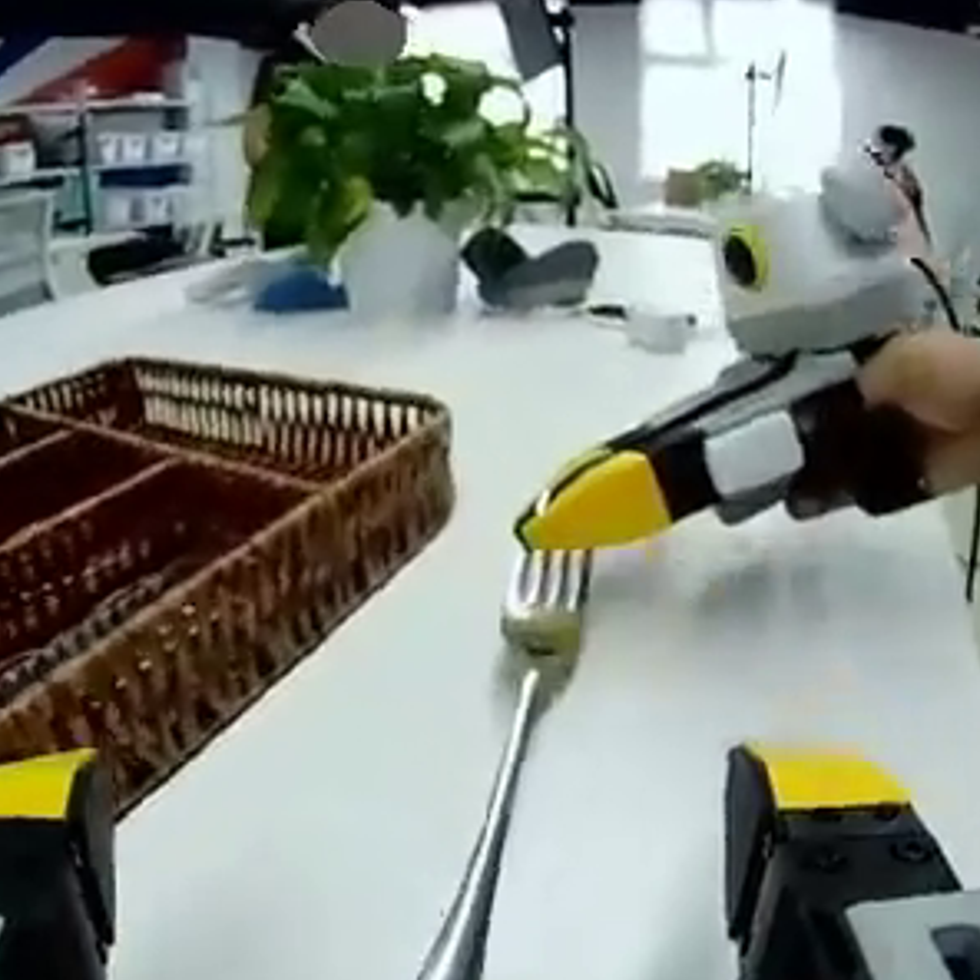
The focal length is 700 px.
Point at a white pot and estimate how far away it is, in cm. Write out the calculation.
Position in the image: (398, 263)
Opposite edges: (339, 259), (458, 259)
Size in pixels = 458 - 339 = 119 px
Actual size ≈ 13.1 cm
Depth = focal length × actual size / size in pixels = 700 × 13.1 / 119 = 77.1 cm
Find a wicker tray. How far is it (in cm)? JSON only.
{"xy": [81, 567], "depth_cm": 24.4}
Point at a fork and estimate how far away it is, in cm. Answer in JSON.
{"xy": [538, 600], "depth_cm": 22.7}
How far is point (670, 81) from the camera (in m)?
4.167
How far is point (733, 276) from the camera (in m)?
0.247
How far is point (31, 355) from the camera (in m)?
0.689
